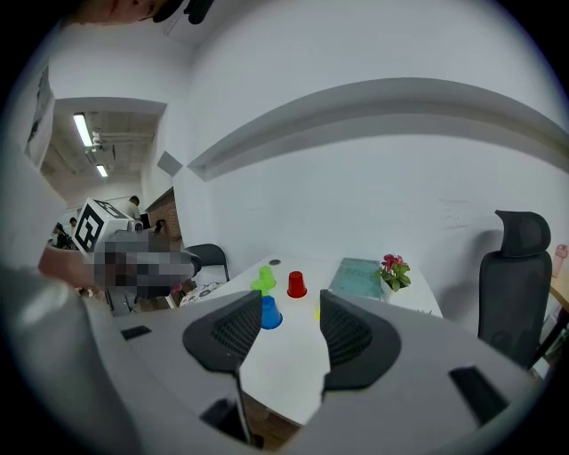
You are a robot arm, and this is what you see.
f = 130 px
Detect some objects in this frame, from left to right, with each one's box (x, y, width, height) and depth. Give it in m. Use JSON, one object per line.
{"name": "black chair", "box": [186, 243, 43, 39], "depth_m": 1.026}
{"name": "green plastic cup", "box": [251, 279, 17, 18], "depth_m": 0.413}
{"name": "green plastic cup", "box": [259, 266, 17, 24], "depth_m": 0.497}
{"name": "blue plastic cup", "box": [261, 296, 22, 34], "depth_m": 0.320}
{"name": "red plastic cup", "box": [287, 271, 20, 28], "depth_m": 0.437}
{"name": "teal book", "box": [330, 258, 53, 41], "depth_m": 0.462}
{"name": "potted flower plant", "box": [377, 254, 34, 48], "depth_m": 0.328}

